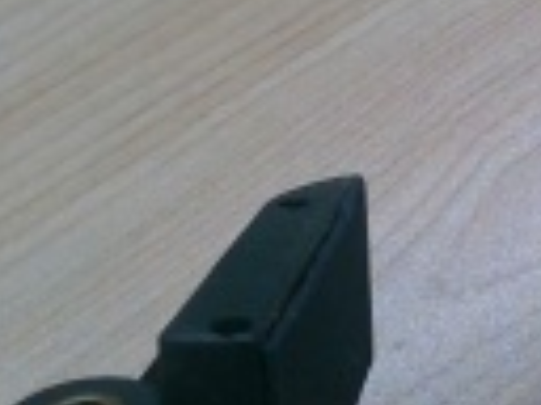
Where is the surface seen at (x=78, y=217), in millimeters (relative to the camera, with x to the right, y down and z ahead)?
(-29, 2, 156)

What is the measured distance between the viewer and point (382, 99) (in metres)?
0.16

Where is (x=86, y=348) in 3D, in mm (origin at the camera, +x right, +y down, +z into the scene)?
(-25, 21, 142)

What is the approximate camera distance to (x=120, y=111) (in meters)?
0.17

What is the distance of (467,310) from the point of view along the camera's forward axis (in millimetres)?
131

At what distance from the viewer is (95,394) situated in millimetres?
73

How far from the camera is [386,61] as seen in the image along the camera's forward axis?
0.533 ft

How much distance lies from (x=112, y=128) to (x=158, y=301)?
0.119 feet

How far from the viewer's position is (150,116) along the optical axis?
16.6cm

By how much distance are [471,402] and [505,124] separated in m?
0.05

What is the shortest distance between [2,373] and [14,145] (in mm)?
42

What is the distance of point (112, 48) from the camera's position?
0.18 meters

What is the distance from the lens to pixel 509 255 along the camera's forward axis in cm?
13.5

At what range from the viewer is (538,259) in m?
0.13

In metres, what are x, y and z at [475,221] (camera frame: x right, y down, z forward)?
(0.032, 0.003, 0.140)

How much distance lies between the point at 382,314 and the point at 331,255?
0.05 m

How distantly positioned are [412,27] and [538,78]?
0.03 metres
